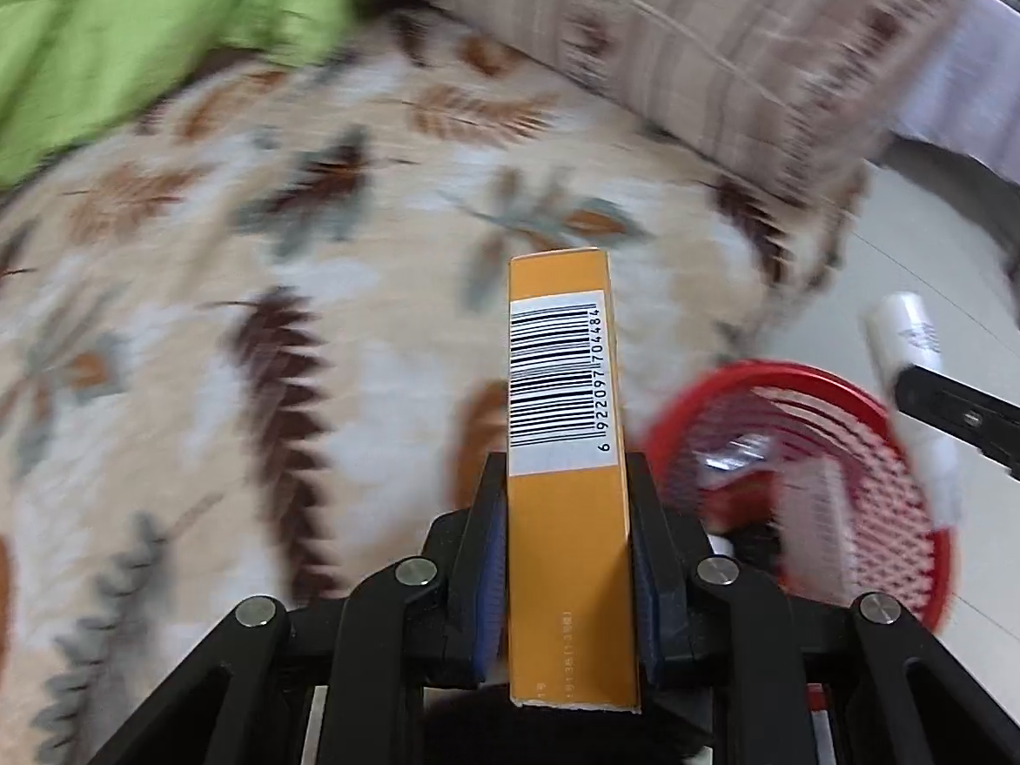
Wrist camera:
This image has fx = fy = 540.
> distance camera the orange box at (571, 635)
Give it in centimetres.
Somewhere near 9.0 cm.
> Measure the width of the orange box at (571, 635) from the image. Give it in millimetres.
Close to 24 mm.
